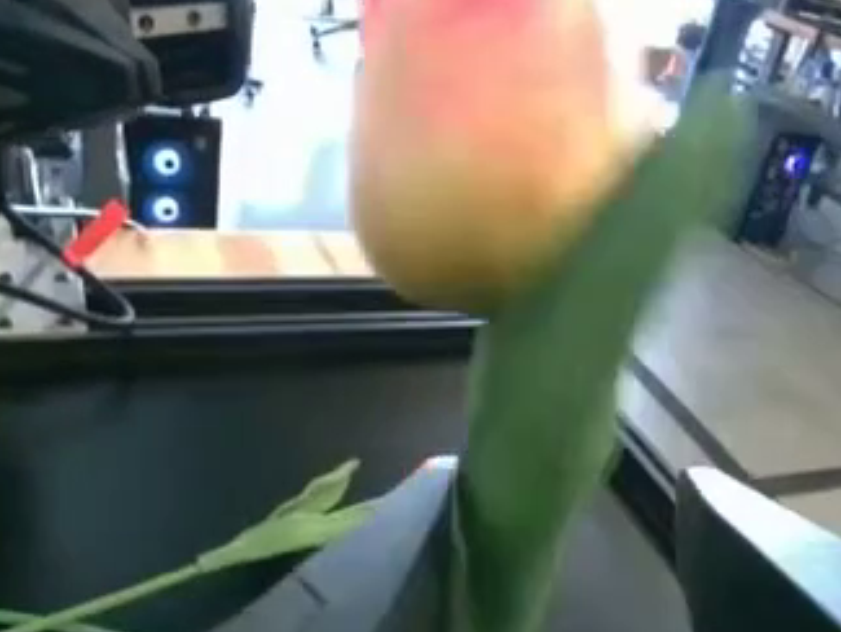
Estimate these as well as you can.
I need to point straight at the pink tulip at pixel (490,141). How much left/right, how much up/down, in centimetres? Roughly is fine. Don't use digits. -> Left: one centimetre and up: five centimetres.
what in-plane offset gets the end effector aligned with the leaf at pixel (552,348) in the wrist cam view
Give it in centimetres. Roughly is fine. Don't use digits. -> Left: zero centimetres and up: two centimetres.
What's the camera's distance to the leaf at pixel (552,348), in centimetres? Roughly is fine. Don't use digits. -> Ten centimetres.
